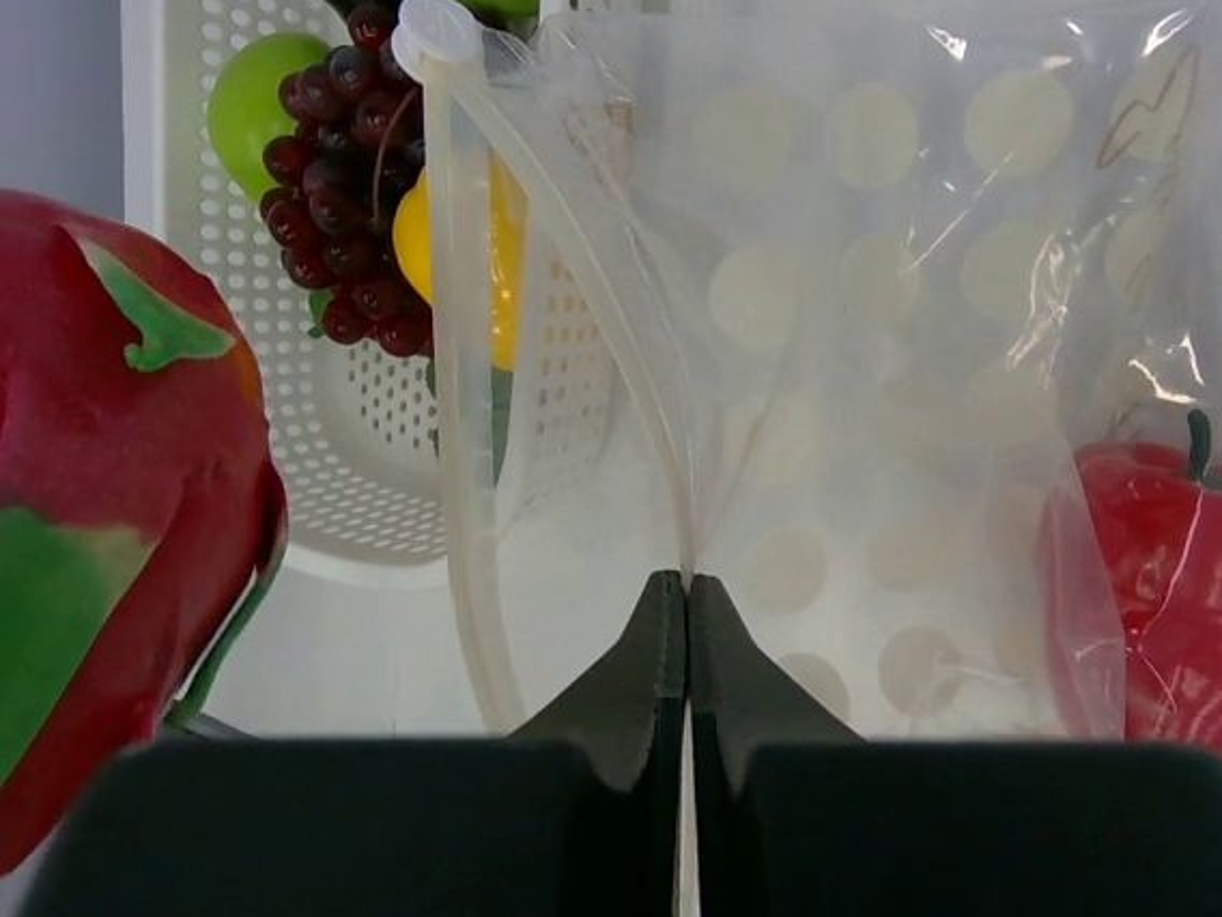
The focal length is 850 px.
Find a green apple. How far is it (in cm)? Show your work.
Position in the image: (246, 115)
Edge pixels: (228, 173), (284, 33)
Size in pixels = √((284 − 228)² + (173 − 33)²) = 151 px
True size ≈ 6.6 cm
Depth = focal length × true size ÷ size in pixels = 850 × 6.6 ÷ 151 = 37.2 cm
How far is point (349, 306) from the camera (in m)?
0.36
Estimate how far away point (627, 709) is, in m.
0.09
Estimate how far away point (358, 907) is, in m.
0.03
